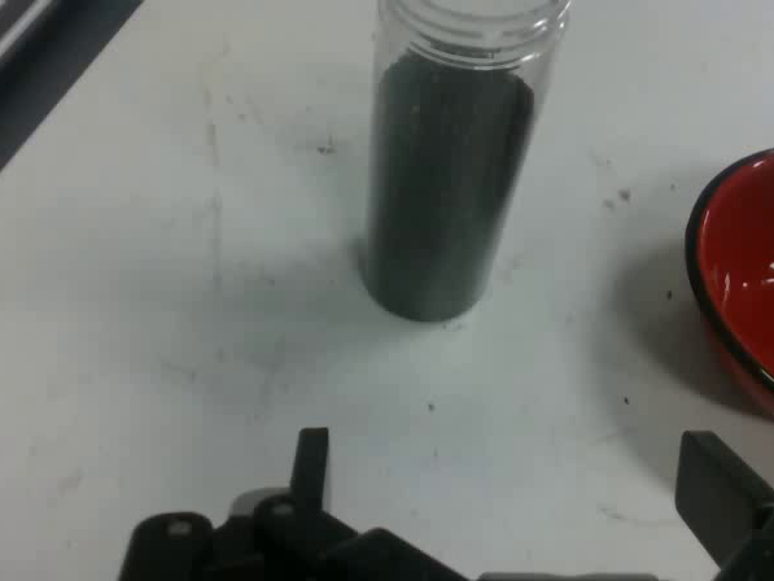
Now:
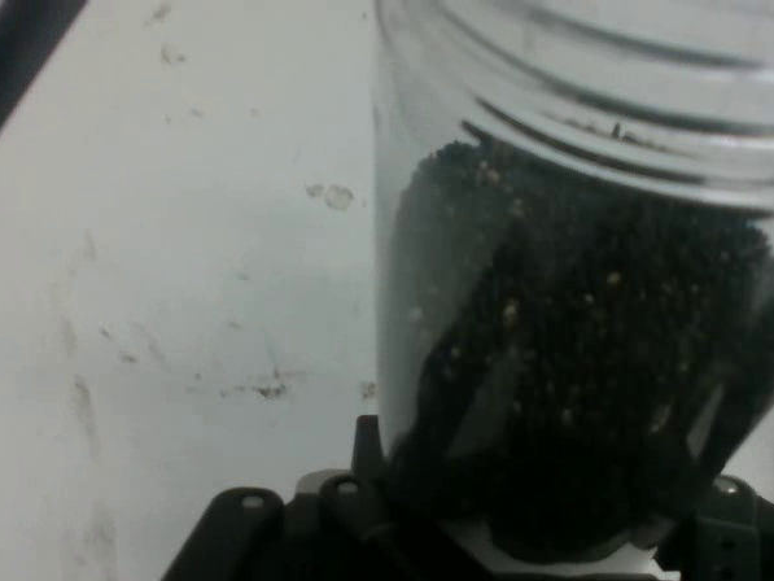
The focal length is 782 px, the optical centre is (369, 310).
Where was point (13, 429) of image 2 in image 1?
[170, 142]
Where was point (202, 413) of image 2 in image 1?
[282, 154]
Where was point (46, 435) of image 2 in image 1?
[188, 148]
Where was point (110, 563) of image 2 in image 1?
[219, 219]
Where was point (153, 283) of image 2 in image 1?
[262, 75]
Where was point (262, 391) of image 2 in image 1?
[320, 149]
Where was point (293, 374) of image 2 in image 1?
[339, 143]
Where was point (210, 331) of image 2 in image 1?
[293, 109]
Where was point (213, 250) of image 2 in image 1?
[302, 62]
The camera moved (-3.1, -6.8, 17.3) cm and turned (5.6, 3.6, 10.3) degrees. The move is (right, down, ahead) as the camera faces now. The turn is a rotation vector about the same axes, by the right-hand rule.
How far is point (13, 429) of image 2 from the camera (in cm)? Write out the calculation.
Same point in image 1: (170, 142)
Lens distortion: small
With the camera's turn undone = (170, 142) rotated by (-5.6, -3.6, -10.3) degrees = (100, 260)
Disparity in y = 260 - 429 = -169 px
Pixels from centre = 260 - 310 = -50 px
Depth = (focal length × move down - pixels from centre × move ahead) / disparity = (782 × (-6.8) - (-50) × 17.3) / (-169) = (-5317.6 - (-865)) / (-169) = -4452.6 / (-169) = 26.3 cm
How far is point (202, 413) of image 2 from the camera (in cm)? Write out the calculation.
Same point in image 1: (282, 154)
Lens distortion: small
With the camera's turn undone = (282, 154) rotated by (-5.6, -3.6, -10.3) degrees = (214, 253)
Disparity in y = 253 - 413 = -160 px
Pixels from centre = 253 - 310 = -57 px
Depth = (focal length × move down - pixels from centre × move ahead) / disparity = (782 × (-6.8) - (-57) × 17.3) / (-160) = (-5317.6 - (-986.1)) / (-160) = -4331.5 / (-160) = 27.1 cm
